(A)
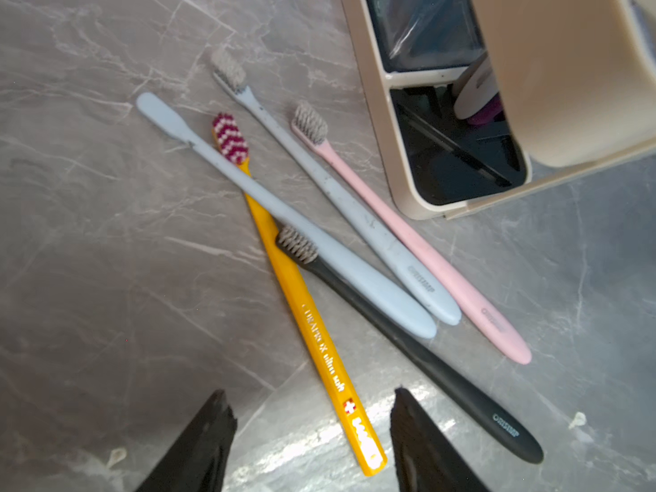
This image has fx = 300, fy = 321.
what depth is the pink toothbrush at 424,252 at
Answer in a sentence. The pink toothbrush at 424,252 has a depth from the camera of 17.0 cm.
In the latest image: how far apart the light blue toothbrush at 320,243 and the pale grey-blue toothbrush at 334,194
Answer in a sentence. The straight-line distance between the light blue toothbrush at 320,243 and the pale grey-blue toothbrush at 334,194 is 2.7 cm.
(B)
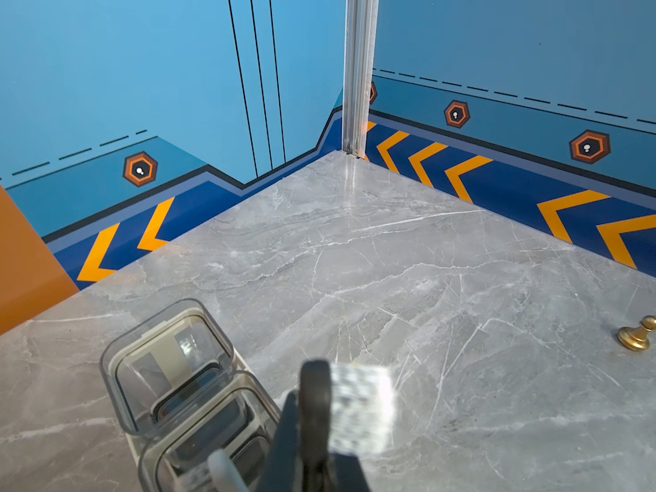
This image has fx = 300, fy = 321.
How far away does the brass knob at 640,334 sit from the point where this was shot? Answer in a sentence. From where the picture was taken, the brass knob at 640,334 is about 33.8 cm away.
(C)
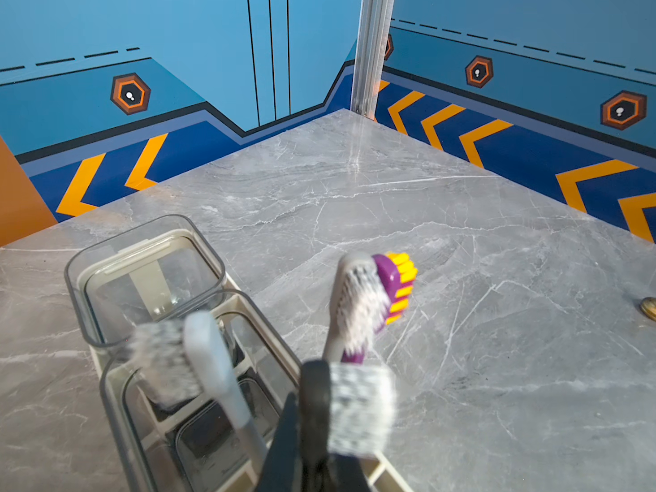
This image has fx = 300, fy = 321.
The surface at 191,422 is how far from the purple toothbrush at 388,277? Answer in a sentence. The Euclidean distance from the purple toothbrush at 388,277 to the surface at 191,422 measures 19.8 cm.
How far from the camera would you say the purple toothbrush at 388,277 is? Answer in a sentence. The purple toothbrush at 388,277 lies at roughly 8.5 cm from the camera.
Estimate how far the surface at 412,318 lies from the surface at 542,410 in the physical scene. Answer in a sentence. The distance from the surface at 542,410 to the surface at 412,318 is 11.5 cm.
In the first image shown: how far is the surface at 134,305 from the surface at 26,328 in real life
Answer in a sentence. The estimated distance from the surface at 134,305 to the surface at 26,328 is 4.3 cm.
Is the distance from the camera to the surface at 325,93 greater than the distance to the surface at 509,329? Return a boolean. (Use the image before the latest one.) true
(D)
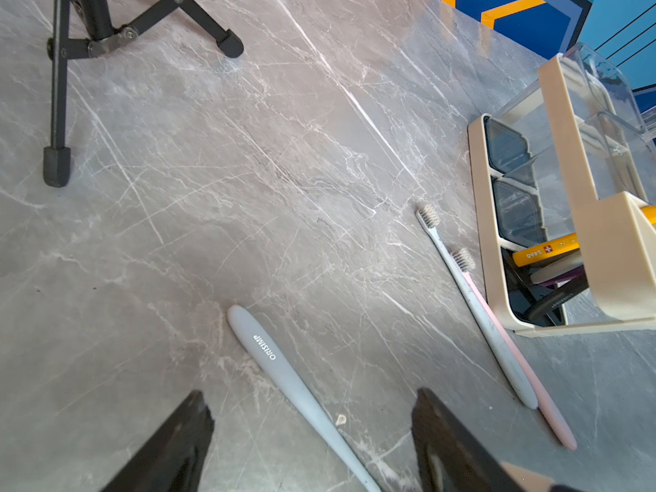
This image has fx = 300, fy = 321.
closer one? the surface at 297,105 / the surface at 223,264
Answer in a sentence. Out of the surface at 297,105 and the surface at 223,264, closest to the camera is the surface at 223,264.
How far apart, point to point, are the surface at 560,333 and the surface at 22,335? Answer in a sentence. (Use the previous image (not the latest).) From the surface at 560,333 to the surface at 22,335 it is 49.2 cm.
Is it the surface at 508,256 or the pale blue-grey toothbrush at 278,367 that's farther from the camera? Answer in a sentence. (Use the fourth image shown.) Between the surface at 508,256 and the pale blue-grey toothbrush at 278,367, the more distant from the lens is the surface at 508,256.
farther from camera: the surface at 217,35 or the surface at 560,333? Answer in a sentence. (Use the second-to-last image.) Between the surface at 217,35 and the surface at 560,333, the more distant from the lens is the surface at 217,35.
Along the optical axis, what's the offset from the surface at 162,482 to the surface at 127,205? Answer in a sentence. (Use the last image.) Seen from the camera, the surface at 127,205 lies further off than the surface at 162,482 by about 11.6 cm.
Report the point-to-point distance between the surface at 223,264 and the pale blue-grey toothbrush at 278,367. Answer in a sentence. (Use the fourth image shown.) Going straight from the surface at 223,264 to the pale blue-grey toothbrush at 278,367 covers 7.2 cm.
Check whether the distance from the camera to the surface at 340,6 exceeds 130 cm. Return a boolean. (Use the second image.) false
